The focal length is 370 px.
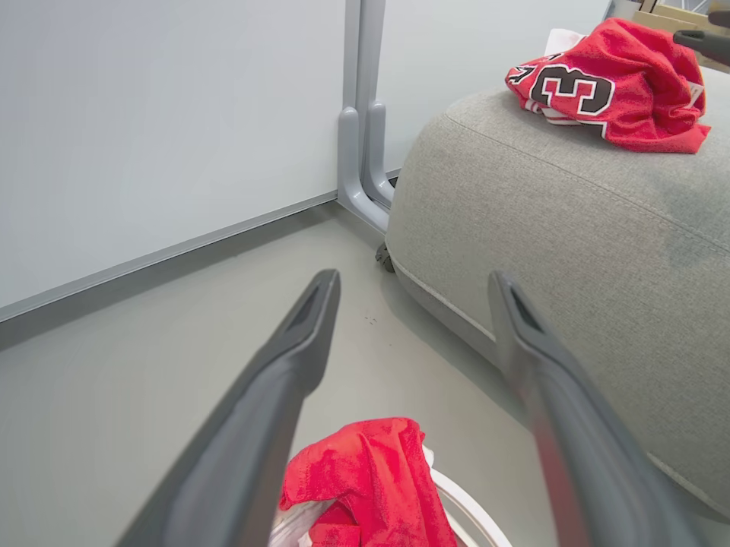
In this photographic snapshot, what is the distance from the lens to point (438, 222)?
1.485 ft

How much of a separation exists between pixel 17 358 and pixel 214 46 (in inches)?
19.60

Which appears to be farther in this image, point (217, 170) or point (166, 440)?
point (217, 170)

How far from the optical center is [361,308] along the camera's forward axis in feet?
2.09

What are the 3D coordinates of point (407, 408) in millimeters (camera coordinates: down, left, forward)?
(188, -60, 502)

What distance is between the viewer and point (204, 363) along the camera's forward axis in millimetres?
537

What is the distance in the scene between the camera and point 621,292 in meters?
0.31

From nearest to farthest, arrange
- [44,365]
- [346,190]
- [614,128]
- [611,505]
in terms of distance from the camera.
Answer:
[611,505], [614,128], [44,365], [346,190]

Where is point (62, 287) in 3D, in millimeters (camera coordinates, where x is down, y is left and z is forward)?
(19, 415, 531)

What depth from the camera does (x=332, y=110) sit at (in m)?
0.66

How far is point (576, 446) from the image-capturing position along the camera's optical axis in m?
0.06

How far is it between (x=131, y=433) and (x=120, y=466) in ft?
0.13

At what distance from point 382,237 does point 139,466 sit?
1.834ft

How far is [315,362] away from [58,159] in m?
0.53

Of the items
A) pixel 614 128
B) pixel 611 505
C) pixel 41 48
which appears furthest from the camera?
pixel 41 48

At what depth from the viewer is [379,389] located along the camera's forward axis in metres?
0.52

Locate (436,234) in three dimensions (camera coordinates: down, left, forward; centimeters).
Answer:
(-5.1, -9.3, 46.0)

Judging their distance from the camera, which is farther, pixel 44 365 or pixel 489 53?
pixel 489 53

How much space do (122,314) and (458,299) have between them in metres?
0.51

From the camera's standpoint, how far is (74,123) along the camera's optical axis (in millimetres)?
445

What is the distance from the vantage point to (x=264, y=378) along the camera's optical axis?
2.99 inches

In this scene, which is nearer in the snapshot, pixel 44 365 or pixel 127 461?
pixel 127 461

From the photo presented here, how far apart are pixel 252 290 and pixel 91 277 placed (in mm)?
223
